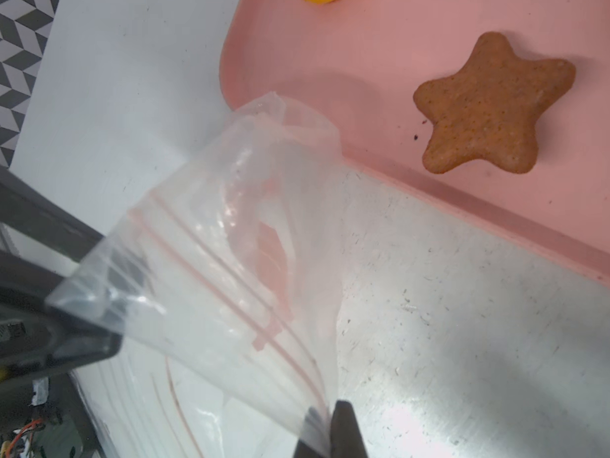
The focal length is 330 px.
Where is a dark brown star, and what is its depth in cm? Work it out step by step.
Pixel: (487, 103)
Edges: (426, 81), (536, 134)
Apparent size = √((536 − 426)² + (134 − 81)²) = 122 px
True size ≈ 4.3 cm
Depth = focal length × true size / apparent size = 330 × 4.3 / 122 = 11.6 cm
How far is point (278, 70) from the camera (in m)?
0.18
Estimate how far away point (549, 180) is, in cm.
11.7
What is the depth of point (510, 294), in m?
0.12
